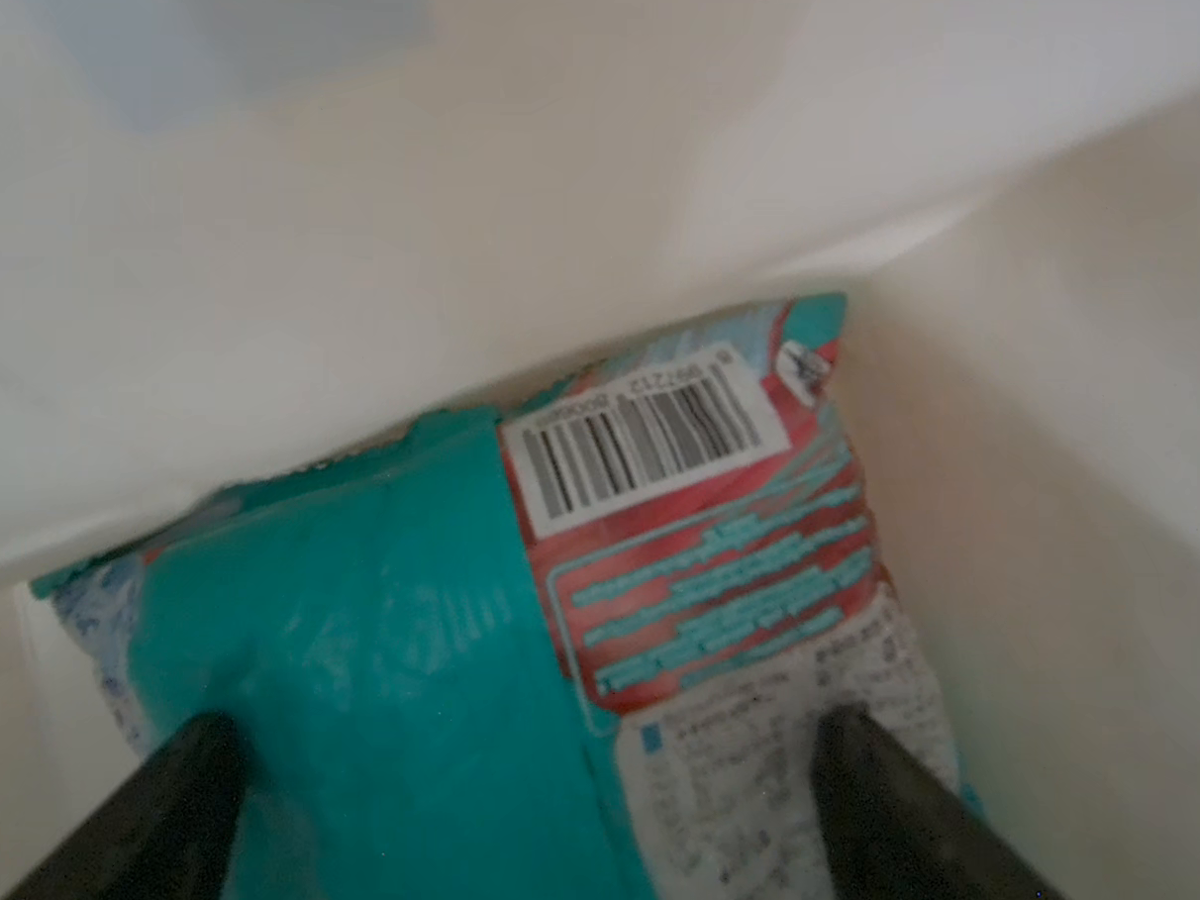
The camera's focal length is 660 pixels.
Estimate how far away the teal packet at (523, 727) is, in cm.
9.1
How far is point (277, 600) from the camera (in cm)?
8.9
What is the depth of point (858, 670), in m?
0.090
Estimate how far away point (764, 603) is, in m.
0.089
